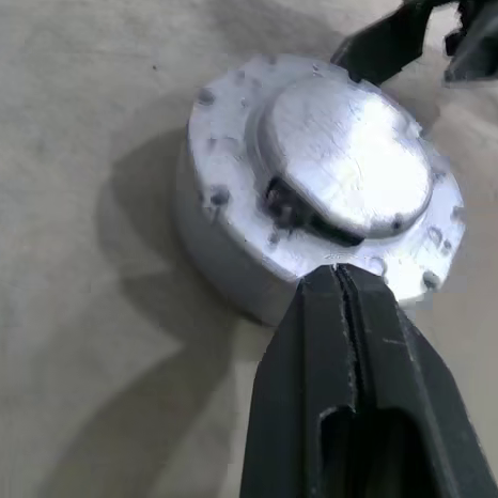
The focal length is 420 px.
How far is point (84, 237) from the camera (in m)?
0.11
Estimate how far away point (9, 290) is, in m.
0.10
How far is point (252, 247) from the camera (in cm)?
10.4
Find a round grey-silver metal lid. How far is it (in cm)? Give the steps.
Position in the image: (335, 140)
Edge pixels: (281, 92), (419, 214)
Span in the image = √((419 - 281)² + (214 - 92)²) = 184 px
Actual span ≈ 5.4 cm
Depth = focal length · actual span / span in the image = 420 · 5.4 / 184 = 12.3 cm
